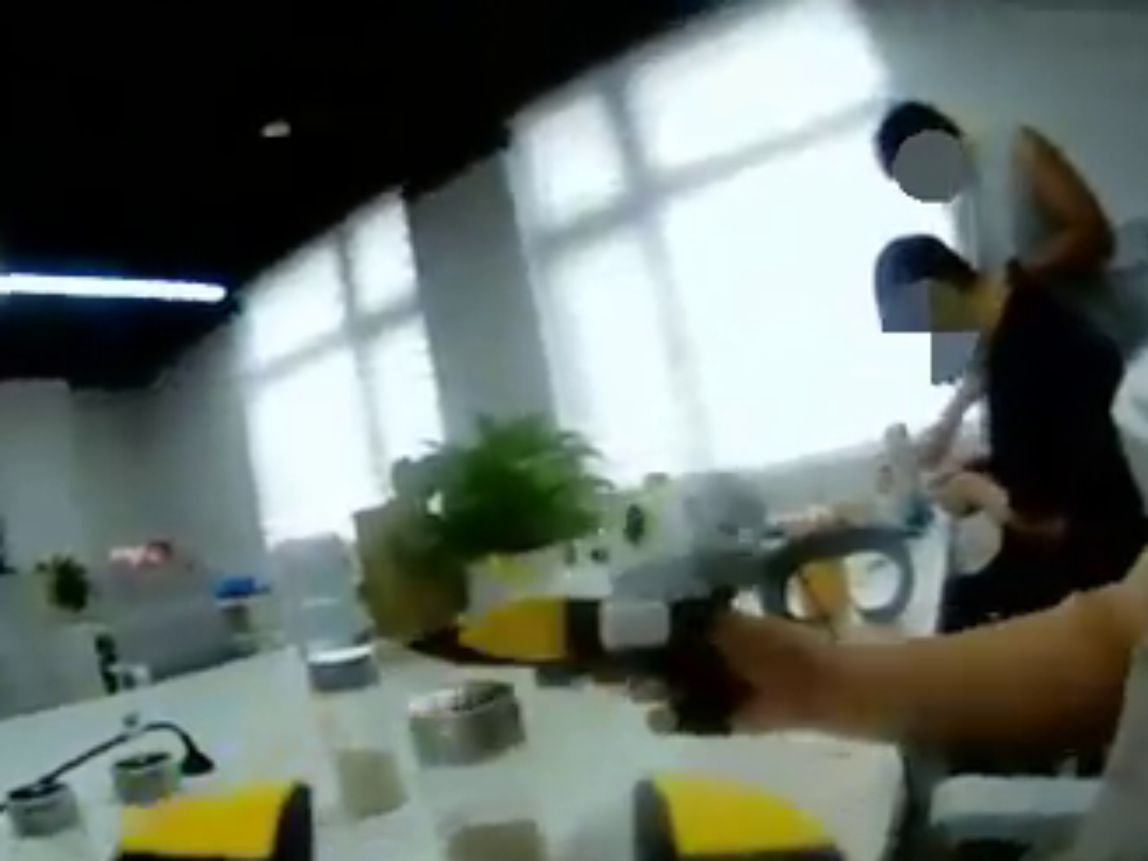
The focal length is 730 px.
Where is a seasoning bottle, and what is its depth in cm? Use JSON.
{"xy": [470, 736], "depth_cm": 28.8}
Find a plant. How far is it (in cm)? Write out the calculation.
Pixel: (509, 491)
Edges: (422, 502), (597, 467)
Apparent size = sqrt((597 - 422)**2 + (502 - 467)**2) = 178 px
Real size ~ 29.9 cm
Distance from the camera = focal length * real size / apparent size = 730 * 29.9 / 178 = 122.6 cm
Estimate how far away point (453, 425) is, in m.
3.439
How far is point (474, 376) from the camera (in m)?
3.348
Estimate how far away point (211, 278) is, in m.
4.450
